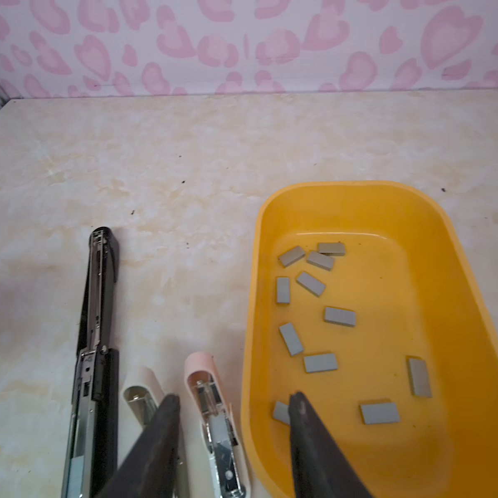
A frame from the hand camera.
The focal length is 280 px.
**Question:** In the camera image, is it false that the pale pink short stapler isn't on the staples's left?
**Answer:** yes

**Question:** From the camera's view, does putting your hand on the left side of the staples and pushing move the staples toward the pale pink short stapler?
**Answer:** no

**Question:** If a scanner read this picture from top to bottom, which of the pale pink short stapler or the staples would get scanned first?
**Answer:** the staples

